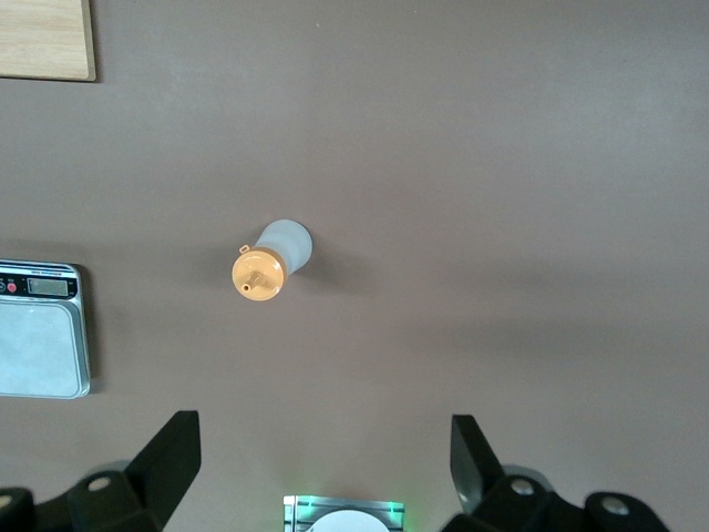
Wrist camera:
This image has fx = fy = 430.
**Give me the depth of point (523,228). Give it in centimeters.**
57.1

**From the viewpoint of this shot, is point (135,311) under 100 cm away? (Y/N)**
Y

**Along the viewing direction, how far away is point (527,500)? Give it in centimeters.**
9.9

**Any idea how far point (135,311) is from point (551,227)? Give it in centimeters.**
59.3

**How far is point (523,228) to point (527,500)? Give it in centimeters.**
51.7

